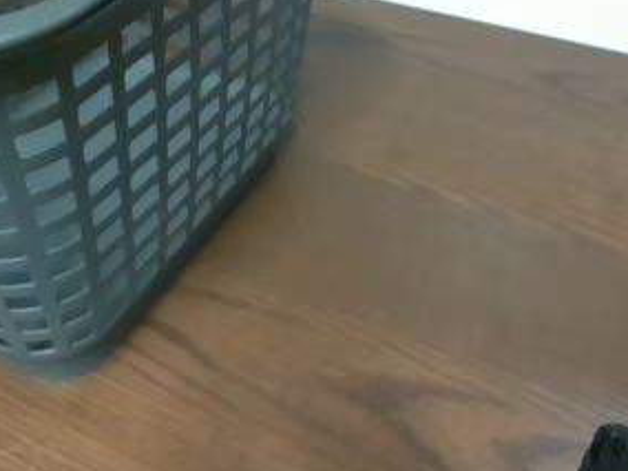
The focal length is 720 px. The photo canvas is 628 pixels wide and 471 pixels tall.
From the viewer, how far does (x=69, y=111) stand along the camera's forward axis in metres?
0.308

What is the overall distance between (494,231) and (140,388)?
1.020ft

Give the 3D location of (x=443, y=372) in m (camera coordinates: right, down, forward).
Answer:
(0.086, 0.092, 0.499)

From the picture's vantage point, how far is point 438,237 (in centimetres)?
59.6

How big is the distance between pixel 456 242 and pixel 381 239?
0.198 feet

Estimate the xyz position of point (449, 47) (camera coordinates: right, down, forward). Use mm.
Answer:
(155, -217, 840)

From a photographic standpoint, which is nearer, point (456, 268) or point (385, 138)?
point (456, 268)

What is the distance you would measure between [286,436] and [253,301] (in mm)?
115

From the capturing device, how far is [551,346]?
519 mm

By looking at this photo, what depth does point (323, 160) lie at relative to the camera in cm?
66.9

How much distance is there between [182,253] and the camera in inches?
20.73

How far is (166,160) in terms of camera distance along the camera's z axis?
0.421 metres

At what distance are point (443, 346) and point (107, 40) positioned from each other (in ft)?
1.047

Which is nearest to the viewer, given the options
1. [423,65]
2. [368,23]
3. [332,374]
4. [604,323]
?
[332,374]

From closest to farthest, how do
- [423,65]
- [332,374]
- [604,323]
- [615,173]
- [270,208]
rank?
[332,374] → [604,323] → [270,208] → [615,173] → [423,65]

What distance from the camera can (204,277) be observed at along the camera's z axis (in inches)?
21.84

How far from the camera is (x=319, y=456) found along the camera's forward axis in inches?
17.63

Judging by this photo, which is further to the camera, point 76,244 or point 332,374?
point 332,374

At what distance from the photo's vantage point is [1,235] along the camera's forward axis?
1.076 ft

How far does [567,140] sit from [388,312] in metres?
0.290

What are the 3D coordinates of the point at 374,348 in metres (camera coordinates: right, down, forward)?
(0.041, 0.078, 0.510)

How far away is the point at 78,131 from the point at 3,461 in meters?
0.234

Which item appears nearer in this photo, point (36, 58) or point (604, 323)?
point (36, 58)
